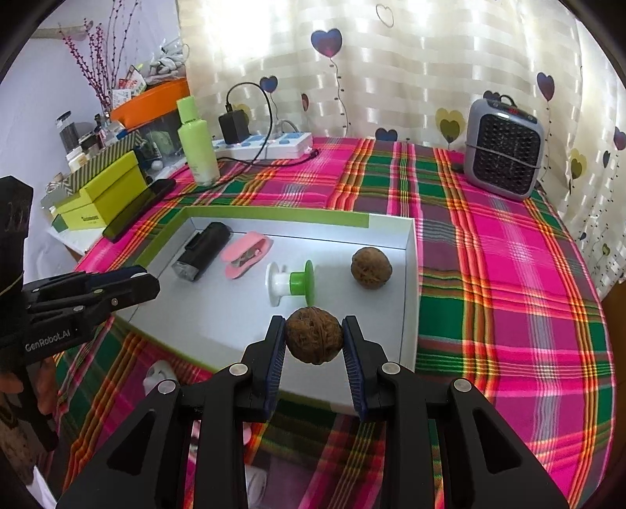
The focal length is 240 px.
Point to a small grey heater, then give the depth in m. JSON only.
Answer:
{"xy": [505, 153], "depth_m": 0.213}

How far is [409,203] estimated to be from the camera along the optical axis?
0.258 meters

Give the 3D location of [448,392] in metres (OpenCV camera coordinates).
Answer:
(0.046, 0.044, 0.063)

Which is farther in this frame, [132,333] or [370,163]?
[370,163]

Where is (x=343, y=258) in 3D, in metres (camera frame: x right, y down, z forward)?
(0.028, -0.004, 0.207)

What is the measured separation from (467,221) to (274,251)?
8.37 inches

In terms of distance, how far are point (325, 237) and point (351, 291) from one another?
0.201ft

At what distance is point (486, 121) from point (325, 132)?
0.346 m

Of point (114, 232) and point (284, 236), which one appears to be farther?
point (114, 232)

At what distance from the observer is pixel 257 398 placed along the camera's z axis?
6.7 centimetres

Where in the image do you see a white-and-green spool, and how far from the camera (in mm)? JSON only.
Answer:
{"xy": [292, 284], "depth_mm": 165}

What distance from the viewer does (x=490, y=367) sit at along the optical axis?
4.77 inches

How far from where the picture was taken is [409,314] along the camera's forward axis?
14.8 cm

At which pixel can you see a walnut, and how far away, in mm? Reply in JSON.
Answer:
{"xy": [371, 268], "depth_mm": 167}

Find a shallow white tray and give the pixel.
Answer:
[409, 274]

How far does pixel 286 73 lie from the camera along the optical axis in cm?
40.7

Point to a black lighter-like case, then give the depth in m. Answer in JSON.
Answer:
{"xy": [202, 255], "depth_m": 0.211}

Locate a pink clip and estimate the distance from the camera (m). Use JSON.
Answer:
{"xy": [245, 255], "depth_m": 0.205}

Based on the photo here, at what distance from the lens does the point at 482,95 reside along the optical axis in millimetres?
284

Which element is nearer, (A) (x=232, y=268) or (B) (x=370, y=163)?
(A) (x=232, y=268)

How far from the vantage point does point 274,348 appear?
9.0 centimetres

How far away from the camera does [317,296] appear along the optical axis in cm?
18.5

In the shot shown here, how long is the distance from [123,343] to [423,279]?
279 mm
